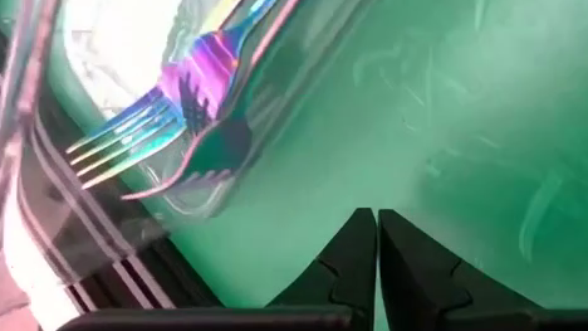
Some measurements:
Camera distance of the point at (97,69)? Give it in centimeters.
19.2 cm or so.
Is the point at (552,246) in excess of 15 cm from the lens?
nope
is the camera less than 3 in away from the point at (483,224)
nope
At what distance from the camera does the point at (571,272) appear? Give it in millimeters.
It's 88 mm away.
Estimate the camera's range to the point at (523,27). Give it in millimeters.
The camera is 88 mm from the point at (523,27).
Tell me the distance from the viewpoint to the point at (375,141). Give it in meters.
0.115 m, roughly.
